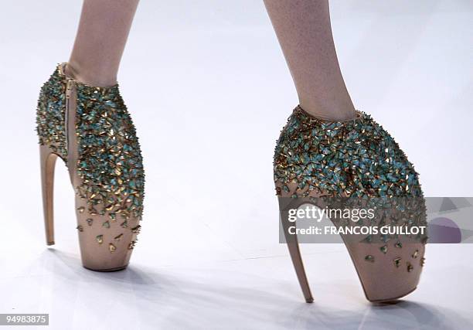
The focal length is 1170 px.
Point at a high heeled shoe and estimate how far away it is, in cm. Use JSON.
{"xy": [92, 167], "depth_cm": 159.2}
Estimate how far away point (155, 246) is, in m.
1.722
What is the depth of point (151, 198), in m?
1.917
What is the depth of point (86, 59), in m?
1.641
